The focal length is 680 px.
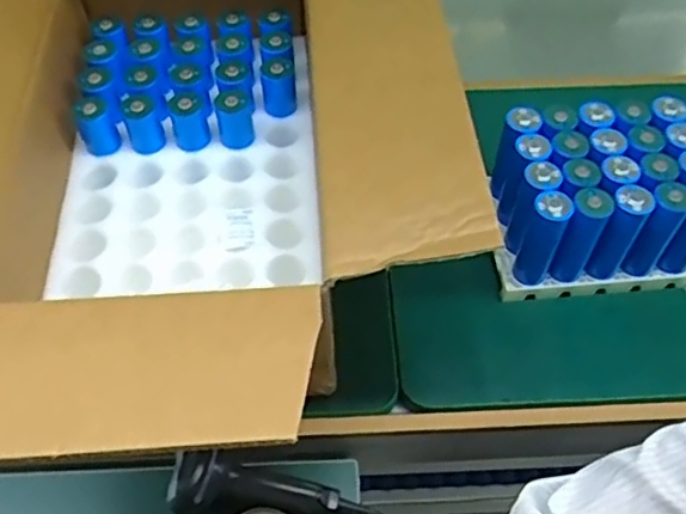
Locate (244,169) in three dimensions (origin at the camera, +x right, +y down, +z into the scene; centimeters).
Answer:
(-11.5, -10.3, 79.0)

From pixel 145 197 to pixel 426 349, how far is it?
0.359 m

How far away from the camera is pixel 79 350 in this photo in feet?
1.638

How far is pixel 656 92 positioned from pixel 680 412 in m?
0.512

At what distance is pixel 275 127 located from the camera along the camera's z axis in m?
0.838

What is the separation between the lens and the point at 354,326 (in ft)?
2.566

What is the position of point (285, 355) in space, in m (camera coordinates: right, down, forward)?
(-0.041, 0.070, 0.479)

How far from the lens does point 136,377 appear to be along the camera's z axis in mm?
480

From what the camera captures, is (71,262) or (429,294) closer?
(71,262)

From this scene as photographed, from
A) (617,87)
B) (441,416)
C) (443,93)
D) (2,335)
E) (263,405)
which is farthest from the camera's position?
(617,87)

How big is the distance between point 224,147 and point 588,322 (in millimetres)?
479

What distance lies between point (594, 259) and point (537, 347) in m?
0.120

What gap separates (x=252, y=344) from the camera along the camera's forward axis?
1.617 feet

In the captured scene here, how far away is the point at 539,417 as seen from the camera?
0.736 metres

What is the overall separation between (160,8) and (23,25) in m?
0.204

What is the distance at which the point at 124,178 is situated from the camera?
76.6 cm

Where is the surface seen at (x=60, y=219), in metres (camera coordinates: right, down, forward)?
(-0.302, -0.040, 0.721)

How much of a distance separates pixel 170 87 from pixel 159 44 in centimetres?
5.4

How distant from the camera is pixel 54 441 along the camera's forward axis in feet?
1.437

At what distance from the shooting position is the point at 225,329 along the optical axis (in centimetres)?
50.8

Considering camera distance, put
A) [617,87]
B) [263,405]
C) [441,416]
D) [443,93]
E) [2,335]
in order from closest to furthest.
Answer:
[263,405] < [2,335] < [443,93] < [441,416] < [617,87]

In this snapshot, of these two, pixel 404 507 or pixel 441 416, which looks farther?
pixel 404 507

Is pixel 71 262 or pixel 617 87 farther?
pixel 617 87
